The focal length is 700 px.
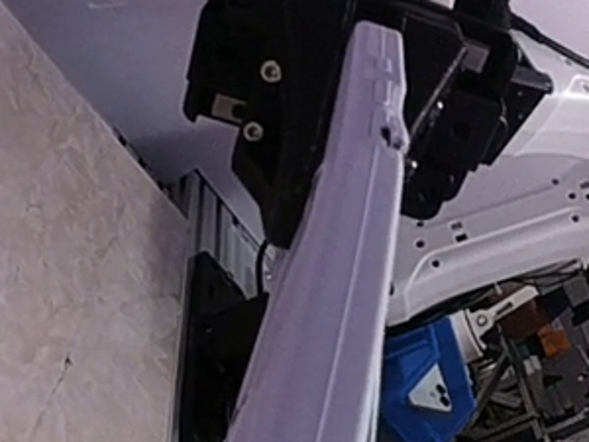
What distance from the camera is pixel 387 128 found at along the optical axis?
0.123 m

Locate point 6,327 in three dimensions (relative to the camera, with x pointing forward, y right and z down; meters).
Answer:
(0.349, -0.154, 0.058)

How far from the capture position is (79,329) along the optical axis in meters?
0.410

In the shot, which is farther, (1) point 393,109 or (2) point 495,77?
(2) point 495,77

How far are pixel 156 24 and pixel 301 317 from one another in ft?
1.850

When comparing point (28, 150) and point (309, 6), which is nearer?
point (309, 6)

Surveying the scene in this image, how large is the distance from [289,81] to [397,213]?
8.5 centimetres

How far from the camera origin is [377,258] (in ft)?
0.314

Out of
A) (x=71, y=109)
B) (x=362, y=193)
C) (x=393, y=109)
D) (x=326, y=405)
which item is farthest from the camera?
(x=71, y=109)

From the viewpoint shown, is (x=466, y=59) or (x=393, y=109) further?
(x=466, y=59)

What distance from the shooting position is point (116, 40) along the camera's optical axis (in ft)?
1.988

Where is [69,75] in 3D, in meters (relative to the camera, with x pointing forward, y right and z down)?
(0.621, -0.211, -0.137)

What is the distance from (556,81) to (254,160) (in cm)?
21.7

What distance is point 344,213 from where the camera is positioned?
10.2cm

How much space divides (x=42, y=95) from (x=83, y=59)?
0.137 metres

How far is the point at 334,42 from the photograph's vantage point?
18.5 cm

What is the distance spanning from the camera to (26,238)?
401mm

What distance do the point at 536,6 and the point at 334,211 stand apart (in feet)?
1.950

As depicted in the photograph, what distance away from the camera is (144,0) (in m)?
0.586

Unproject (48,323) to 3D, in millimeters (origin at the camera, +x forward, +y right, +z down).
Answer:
(383, -142, 60)

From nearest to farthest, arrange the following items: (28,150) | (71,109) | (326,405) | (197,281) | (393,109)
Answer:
1. (326,405)
2. (393,109)
3. (28,150)
4. (71,109)
5. (197,281)

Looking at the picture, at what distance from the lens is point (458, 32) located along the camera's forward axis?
19.2 centimetres

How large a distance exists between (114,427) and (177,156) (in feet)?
1.150
